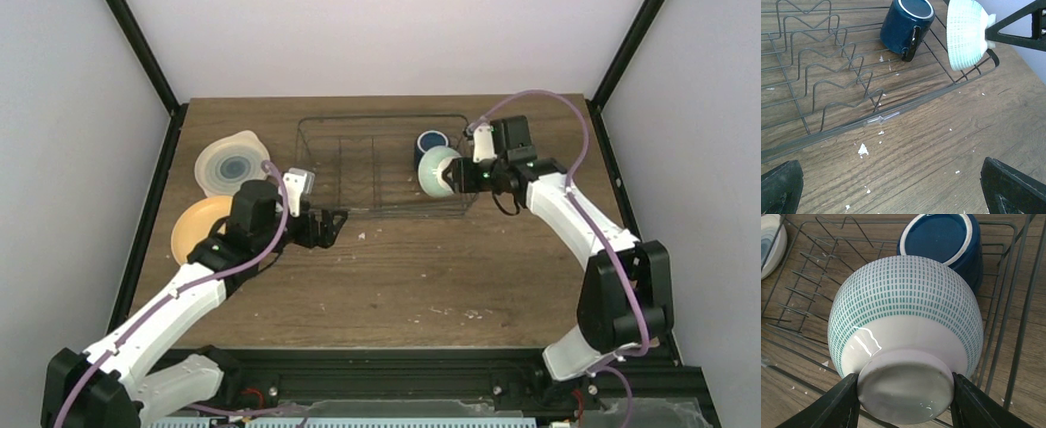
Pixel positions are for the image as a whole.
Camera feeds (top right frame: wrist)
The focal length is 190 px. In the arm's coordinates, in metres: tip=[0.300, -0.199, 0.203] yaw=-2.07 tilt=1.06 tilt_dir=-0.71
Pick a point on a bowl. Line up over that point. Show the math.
Bowl: pixel (966, 32)
Spot straight below the gripper: (840, 206)
Offset right in the picture ≈ 0.123 m
Offset up in the picture ≈ 0.197 m
Picture right, in the arm's axes = (cos(yaw), sin(yaw)) = (cos(-2.07), sin(-2.07)) = (-0.479, -0.878)
Picture up, in the arm's axes = (-sin(yaw), cos(yaw)) = (0.878, -0.479)
Move = offset right * picture right + offset up * picture up = 0.123 * (-0.479, -0.878) + 0.197 * (0.878, -0.479) = (0.114, -0.202) m
New position = tip + move = (0.300, -0.199) + (0.114, -0.202) = (0.414, -0.401) m
Length of the move = sqrt(0.114^2 + (-0.202)^2) = 0.232 m
Lined up before the move (within 0.02 m)? 0.232 >= 0.02, so no
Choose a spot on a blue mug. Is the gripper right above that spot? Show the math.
Blue mug: pixel (904, 22)
Spot straight below the gripper: (840, 206)
Offset right in the picture ≈ 0.063 m
Offset up in the picture ≈ 0.279 m
Picture right, in the arm's axes = (cos(yaw), sin(yaw)) = (cos(-2.07), sin(-2.07)) = (-0.479, -0.878)
Picture up, in the arm's axes = (-sin(yaw), cos(yaw)) = (0.878, -0.479)
Move = offset right * picture right + offset up * picture up = 0.063 * (-0.479, -0.878) + 0.279 * (0.878, -0.479) = (0.215, -0.189) m
New position = tip + move = (0.300, -0.199) + (0.215, -0.189) = (0.515, -0.388) m
Length of the move = sqrt(0.215^2 + (-0.189)^2) = 0.286 m
Lined up (within 0.02 m)? 0.286 >= 0.02, so no
